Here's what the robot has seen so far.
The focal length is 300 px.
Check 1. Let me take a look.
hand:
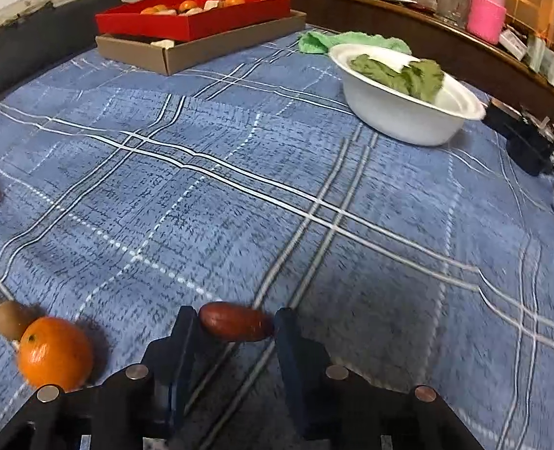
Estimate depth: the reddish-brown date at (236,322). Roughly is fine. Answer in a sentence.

The reddish-brown date at (236,322) sits about 11 cm away.

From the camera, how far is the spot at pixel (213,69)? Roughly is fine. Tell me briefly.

About 32 cm.

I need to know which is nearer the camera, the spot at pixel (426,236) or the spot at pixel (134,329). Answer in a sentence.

The spot at pixel (134,329) is nearer the lens.

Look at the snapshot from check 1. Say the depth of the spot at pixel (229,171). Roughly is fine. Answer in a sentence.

The depth is 19 cm.

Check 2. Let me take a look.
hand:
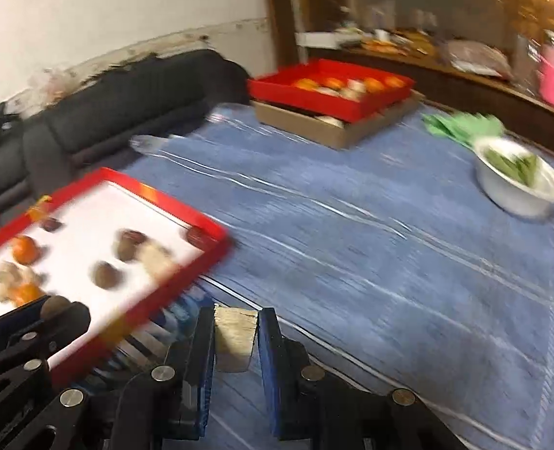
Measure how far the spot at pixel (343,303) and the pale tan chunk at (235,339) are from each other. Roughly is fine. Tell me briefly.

roughly 13 cm

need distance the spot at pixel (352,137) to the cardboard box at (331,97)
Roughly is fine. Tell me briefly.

~7 cm

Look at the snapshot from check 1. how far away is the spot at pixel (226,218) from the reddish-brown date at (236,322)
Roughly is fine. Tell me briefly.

Approximately 7 cm.

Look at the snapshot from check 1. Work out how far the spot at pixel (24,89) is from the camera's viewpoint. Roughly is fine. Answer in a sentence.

The depth is 31 cm.

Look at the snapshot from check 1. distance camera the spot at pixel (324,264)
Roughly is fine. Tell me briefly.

Somewhere near 15 cm.

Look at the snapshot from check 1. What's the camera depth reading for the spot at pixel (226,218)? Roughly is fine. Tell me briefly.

Somewhere near 17 cm.

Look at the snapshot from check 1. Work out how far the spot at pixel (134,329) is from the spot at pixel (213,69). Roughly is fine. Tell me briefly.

About 31 cm.

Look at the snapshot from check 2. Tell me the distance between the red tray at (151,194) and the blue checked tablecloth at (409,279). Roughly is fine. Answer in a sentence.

My estimate is 29 cm.

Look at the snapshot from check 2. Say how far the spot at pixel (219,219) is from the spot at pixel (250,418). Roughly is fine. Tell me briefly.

approx 21 cm

